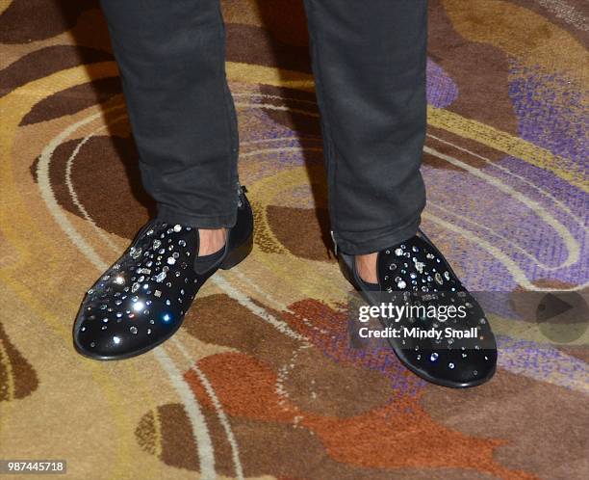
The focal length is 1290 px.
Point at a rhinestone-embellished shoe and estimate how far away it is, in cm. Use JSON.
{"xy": [152, 287], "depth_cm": 171.7}
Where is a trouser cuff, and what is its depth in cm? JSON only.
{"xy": [374, 239], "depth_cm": 166.7}
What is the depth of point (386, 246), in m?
1.674
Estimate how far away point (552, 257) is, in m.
1.839
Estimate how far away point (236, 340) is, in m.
1.720
